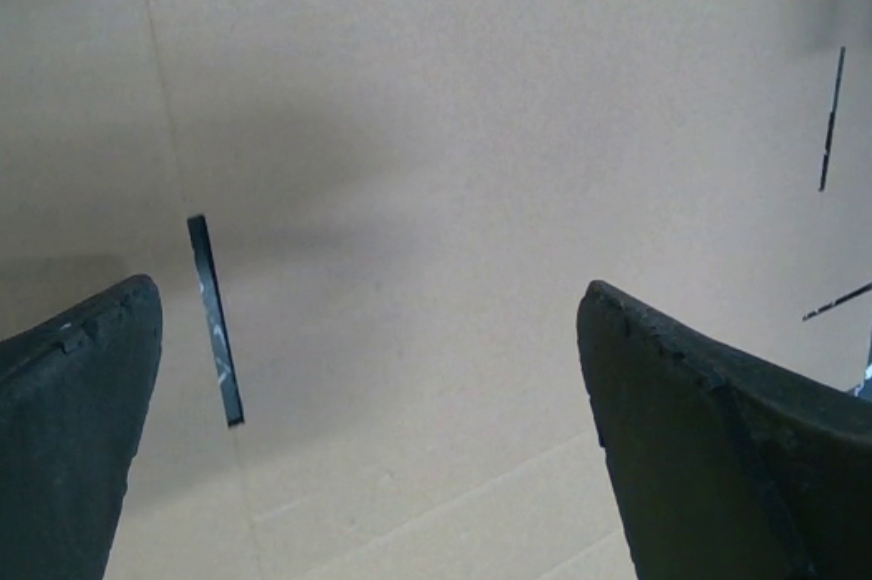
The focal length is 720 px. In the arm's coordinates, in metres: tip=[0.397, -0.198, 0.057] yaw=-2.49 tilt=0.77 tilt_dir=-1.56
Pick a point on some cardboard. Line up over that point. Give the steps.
Cardboard: pixel (451, 52)
Going straight down, the gripper lands at: (293, 242)
Error right in the image ≈ 0.045 m
Error up in the image ≈ 0.046 m
Image right, in the arm's axes = (cos(yaw), sin(yaw)) = (cos(-2.49), sin(-2.49)) = (-0.795, -0.606)
Image up, in the arm's axes = (-sin(yaw), cos(yaw)) = (0.606, -0.795)
Move = error right * image right + error up * image up = 0.045 * (-0.795, -0.606) + 0.046 * (0.606, -0.795) = (-0.008, -0.064) m
New position = tip + move = (0.397, -0.198) + (-0.008, -0.064) = (0.389, -0.262) m
Length of the move = sqrt((-0.008)^2 + (-0.064)^2) = 0.064 m
Lined up before the move (within 0.02 m)? 0.064 >= 0.02, so no
